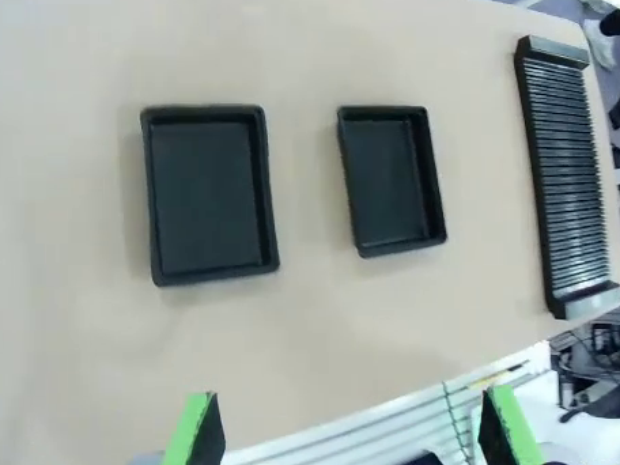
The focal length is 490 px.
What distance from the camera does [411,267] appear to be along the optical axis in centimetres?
64.7

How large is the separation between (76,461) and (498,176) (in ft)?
2.297

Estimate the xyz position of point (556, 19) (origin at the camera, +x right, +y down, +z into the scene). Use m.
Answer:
(0.478, -0.428, 0.822)

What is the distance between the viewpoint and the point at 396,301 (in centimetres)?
63.3

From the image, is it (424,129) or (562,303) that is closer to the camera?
(424,129)

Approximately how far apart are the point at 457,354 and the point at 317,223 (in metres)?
0.286

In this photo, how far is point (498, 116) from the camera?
0.731 m

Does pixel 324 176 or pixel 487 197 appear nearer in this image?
pixel 324 176

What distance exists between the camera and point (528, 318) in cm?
73.5

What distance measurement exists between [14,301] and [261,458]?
428 mm

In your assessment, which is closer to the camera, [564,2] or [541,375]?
[541,375]

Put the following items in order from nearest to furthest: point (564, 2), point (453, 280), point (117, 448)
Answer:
point (117, 448) → point (453, 280) → point (564, 2)

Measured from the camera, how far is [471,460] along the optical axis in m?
0.828

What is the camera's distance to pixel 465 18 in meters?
0.718

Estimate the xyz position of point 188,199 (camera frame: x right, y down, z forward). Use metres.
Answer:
(-0.135, -0.037, 0.532)

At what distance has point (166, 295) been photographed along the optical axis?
51.8 cm

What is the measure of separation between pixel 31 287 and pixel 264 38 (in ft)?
1.300

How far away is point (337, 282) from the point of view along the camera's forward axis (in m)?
0.601

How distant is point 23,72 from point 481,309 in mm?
685

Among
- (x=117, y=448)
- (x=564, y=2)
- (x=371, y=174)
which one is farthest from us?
(x=564, y=2)

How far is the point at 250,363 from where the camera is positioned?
0.551m

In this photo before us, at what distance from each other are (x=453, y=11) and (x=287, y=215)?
43.8 centimetres

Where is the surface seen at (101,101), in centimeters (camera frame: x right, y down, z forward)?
(-23.2, -14.5, 49.8)
